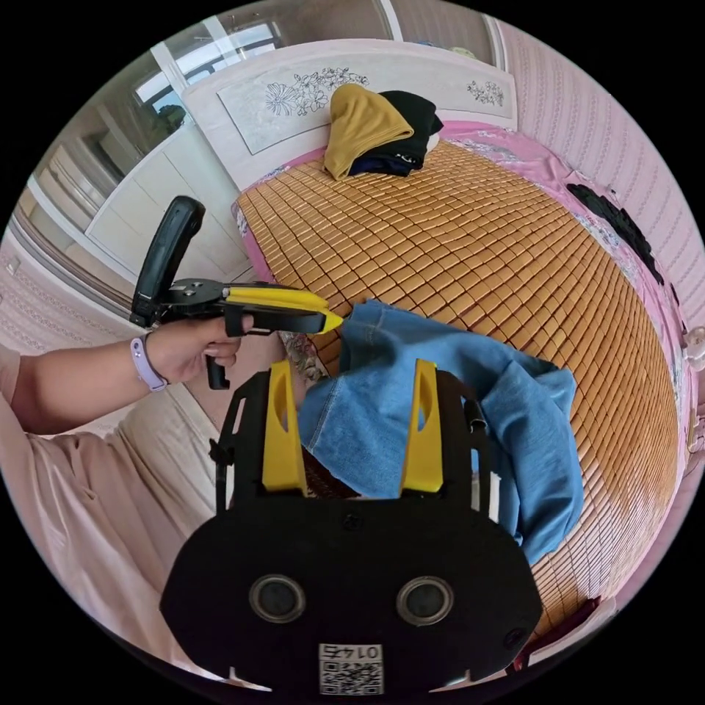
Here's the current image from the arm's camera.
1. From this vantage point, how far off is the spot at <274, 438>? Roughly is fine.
0.07 meters
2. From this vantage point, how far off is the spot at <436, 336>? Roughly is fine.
0.25 meters
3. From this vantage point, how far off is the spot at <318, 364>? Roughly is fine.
0.31 meters
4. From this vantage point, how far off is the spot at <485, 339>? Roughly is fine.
0.24 meters
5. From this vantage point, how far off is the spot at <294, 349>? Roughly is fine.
0.35 meters
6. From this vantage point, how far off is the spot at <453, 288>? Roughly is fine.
0.30 meters
